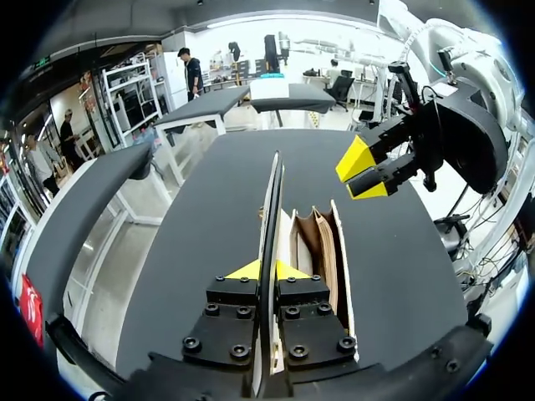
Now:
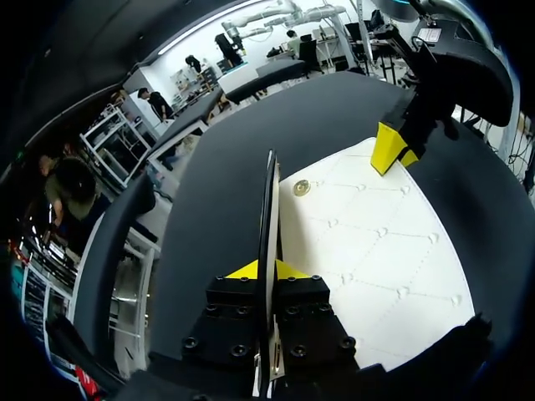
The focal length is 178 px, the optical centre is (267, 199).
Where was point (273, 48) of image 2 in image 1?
[312, 69]
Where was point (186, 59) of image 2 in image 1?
[230, 44]
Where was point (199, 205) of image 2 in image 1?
[199, 215]
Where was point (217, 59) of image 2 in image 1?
[257, 57]
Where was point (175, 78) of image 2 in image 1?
[211, 56]
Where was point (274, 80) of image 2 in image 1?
[301, 106]
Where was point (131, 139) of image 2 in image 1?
[146, 95]
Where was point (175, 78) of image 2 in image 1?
[212, 56]
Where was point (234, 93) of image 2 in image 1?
[259, 103]
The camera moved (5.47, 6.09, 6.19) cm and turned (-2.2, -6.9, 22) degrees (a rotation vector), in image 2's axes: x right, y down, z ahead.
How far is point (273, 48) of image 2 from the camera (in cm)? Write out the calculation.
Same point in image 1: (312, 69)
Lens distortion: too large to triangulate
Estimated depth ≈ 373.0 cm
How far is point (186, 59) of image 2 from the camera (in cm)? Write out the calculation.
Same point in image 1: (230, 44)
Lens distortion: too large to triangulate
Estimated depth ≈ 362.4 cm
